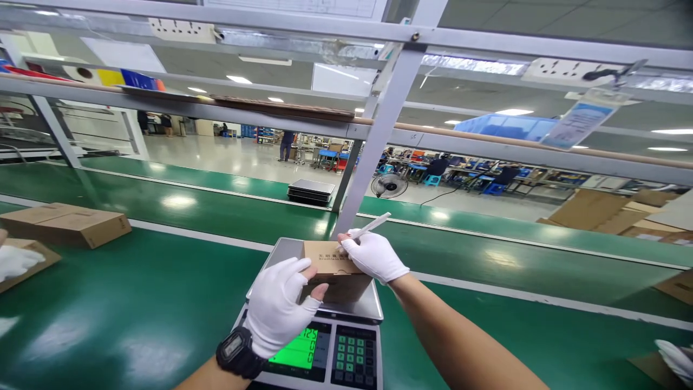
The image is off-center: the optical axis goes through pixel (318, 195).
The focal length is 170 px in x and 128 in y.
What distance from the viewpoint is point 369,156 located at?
391 millimetres

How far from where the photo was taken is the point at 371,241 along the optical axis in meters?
0.286

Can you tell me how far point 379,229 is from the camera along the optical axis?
0.853 m

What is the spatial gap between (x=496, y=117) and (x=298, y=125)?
456 mm

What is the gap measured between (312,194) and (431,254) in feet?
2.295

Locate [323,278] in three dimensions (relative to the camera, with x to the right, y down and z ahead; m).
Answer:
(0.009, 0.186, 0.286)

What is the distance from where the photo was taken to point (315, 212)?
1028 mm

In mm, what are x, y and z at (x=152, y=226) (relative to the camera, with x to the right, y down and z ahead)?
(-606, 156, 618)

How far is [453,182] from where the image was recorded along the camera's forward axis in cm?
724.8

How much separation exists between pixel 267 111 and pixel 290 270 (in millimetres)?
445

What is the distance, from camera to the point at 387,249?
11.01 inches

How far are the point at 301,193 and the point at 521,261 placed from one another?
1.134m

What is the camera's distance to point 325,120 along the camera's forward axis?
39.1 centimetres

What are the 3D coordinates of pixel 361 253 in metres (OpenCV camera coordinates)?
(0.070, 0.125, 0.272)

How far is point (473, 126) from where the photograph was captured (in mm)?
440

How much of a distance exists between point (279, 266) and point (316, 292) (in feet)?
0.250

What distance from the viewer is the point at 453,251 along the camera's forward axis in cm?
78.0
